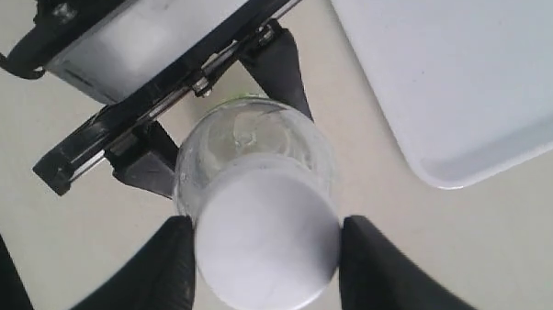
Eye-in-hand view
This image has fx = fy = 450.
### Is the gap between the fingertips and the white tray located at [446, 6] smaller than 30 inches? Reply YES or NO.
YES

